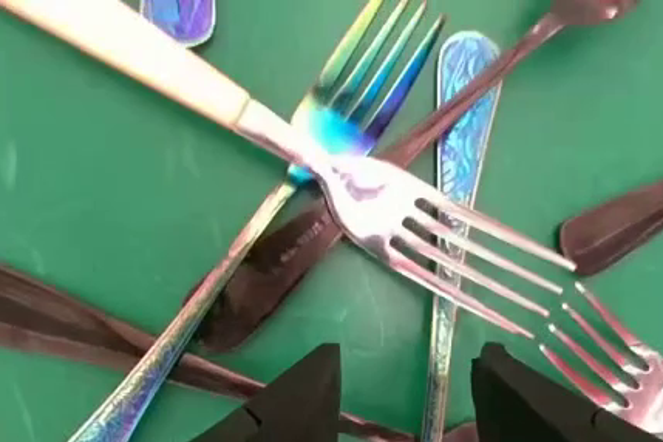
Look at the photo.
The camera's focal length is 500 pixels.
Question: If a pointer moved straight across the picture from left to right, would it pass the cream-handled fork near x=368, y=195 before the iridescent rainbow fork near x=207, y=291?
Answer: no

Question: Does a push to the left in the image carry the cream-handled fork near x=368, y=195 away from or toward the iridescent rainbow fork near x=207, y=291?
Answer: toward

Question: Sliding a ruler held flat across the picture from its top edge downward, which of the cream-handled fork near x=368, y=195 or the iridescent rainbow fork near x=207, y=291 does the ruler reach first?
Answer: the cream-handled fork

